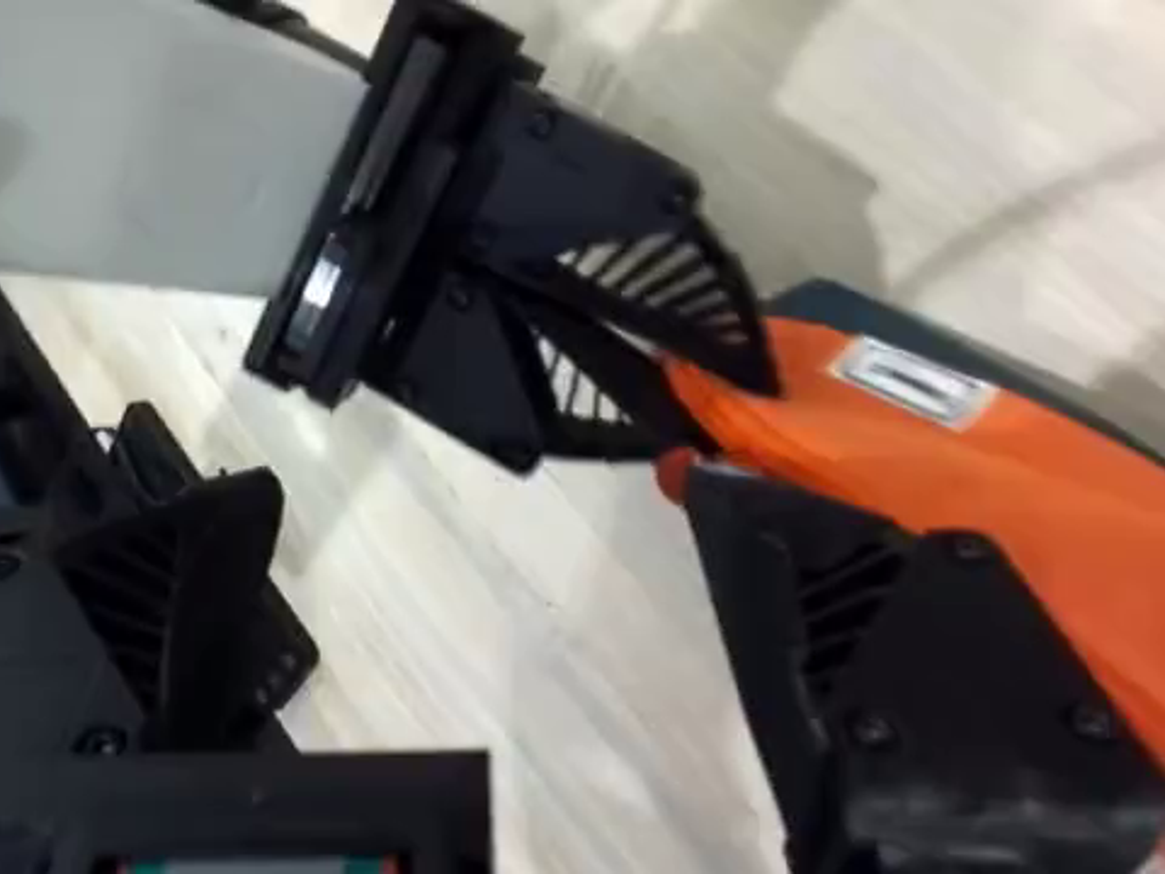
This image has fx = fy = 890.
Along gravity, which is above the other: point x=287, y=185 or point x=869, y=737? Point x=869, y=737 is higher.
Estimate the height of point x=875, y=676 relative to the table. Its height is 20.5 cm.
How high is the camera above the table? The camera is at 29.5 cm.
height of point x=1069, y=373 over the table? Its height is 0.0 cm.
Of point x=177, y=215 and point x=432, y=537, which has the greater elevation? It's point x=177, y=215.
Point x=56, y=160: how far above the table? Its height is 21.6 cm.
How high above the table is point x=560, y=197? Its height is 11.7 cm.
